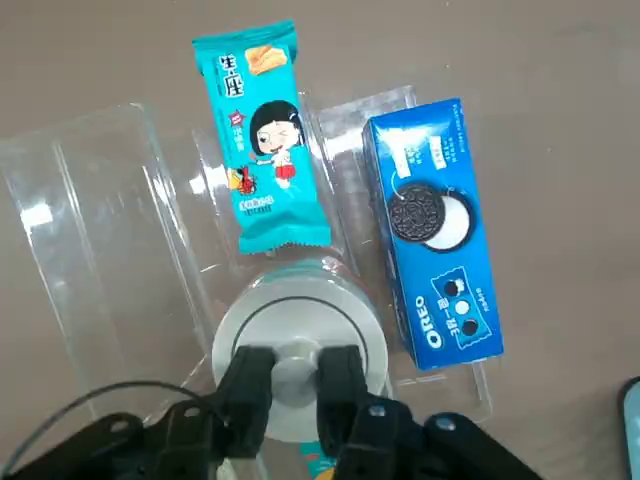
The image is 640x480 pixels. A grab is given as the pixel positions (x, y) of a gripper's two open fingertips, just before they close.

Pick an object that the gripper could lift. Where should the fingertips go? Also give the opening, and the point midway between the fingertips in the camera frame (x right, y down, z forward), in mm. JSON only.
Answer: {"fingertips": [[214, 158], [325, 138]], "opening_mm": 69, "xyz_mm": [-32, -58, 236]}

